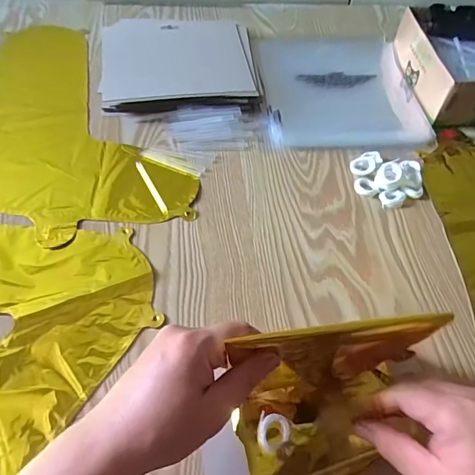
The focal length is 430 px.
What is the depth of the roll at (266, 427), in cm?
33.5
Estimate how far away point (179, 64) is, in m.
0.571
